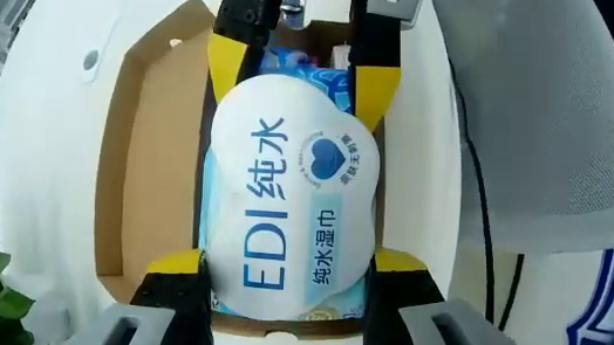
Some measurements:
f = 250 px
* **the wipes pack at (x=294, y=164) breadth:** 6.9 centimetres
* **Euclidean the wipes pack at (x=294, y=164)–the brown cardboard shoe box at (x=156, y=138):** 19.7 centimetres
